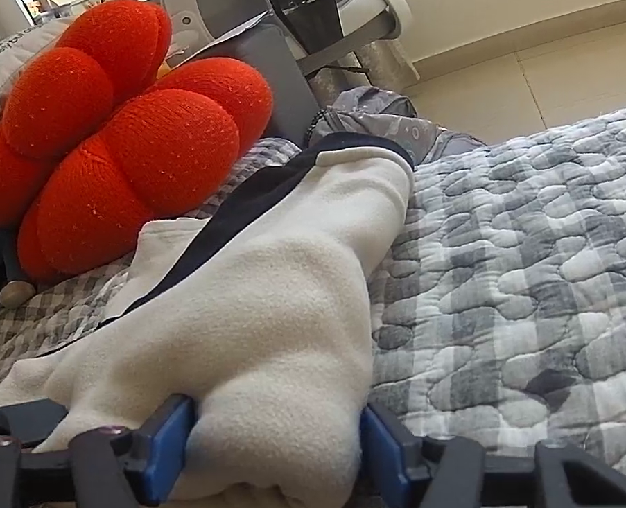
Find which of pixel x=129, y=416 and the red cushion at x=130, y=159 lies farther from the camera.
The red cushion at x=130, y=159

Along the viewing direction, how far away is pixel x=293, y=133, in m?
0.749 m

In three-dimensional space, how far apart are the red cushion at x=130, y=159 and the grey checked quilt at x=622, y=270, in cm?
41.3 cm

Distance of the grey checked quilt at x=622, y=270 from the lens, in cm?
16.3 cm

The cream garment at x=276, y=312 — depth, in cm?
15.3 cm

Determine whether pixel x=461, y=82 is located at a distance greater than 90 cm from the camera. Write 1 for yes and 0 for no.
1

